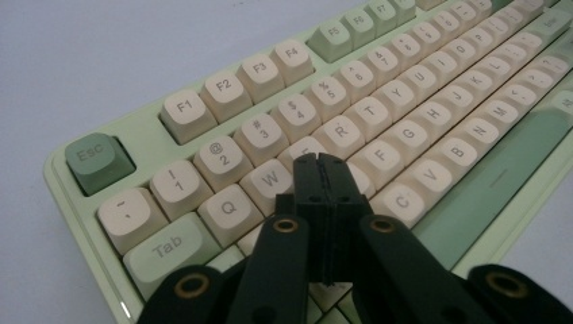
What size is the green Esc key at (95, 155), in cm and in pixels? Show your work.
Actual size ≈ 1.9 cm
Edge pixels: (85, 137), (111, 183)
Size in the image = √((111 - 85)² + (183 - 137)²) = 53 px
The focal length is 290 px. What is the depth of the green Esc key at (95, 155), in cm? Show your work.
Distance = focal length × actual size / size in the image = 290 × 1.9 / 53 = 10.4 cm
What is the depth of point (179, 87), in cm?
17.8
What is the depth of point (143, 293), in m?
0.092
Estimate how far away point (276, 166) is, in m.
0.115
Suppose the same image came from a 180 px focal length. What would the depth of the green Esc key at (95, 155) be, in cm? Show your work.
Distance = focal length × actual size / size in the image = 180 × 1.9 / 53 = 6.5 cm
